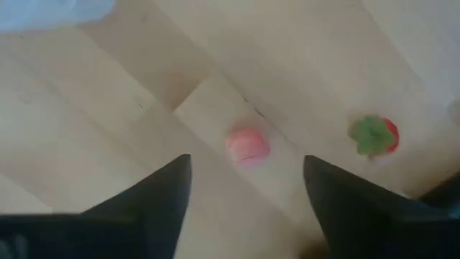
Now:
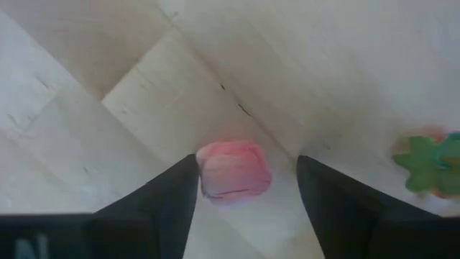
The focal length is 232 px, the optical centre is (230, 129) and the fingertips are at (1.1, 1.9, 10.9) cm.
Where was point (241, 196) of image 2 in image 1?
[252, 160]
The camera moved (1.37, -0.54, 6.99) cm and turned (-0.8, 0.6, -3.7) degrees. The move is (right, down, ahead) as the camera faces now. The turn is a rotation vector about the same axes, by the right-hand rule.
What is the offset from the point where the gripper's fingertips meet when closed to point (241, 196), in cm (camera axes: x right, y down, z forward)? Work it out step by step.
In image 1: (252, 160)
Lens distortion: small
Without the rotation = (252, 160) rotated by (0.8, -0.6, 3.7) degrees = (248, 158)
Shift in y = 158 - 196 = -38 px
Pixels from centre = 158 - 129 = 29 px
Depth = (focal length * move down - pixels from centre * move ahead) / shift = (232 * (-0.54) - 29 * 6.99) / (-38) = (-125.28 - 202.71) / (-38) = -327.99 / (-38) = 8.6 cm
Right of the camera = (x - centre x) * depth / focal length = (241 - 230) * 8.6 / 232 = 0.4 cm
Down from the camera = (y - centre y) * depth / focal length = (196 - 129) * 8.6 / 232 = 2.5 cm
From the fingertips = (right, down, depth) - fingertips = (0.4, 2.5, 8.6) - (1.1, 1.9, 10.9) = (-0.7, 0.6, -2.3) cm
Between the fingers? yes
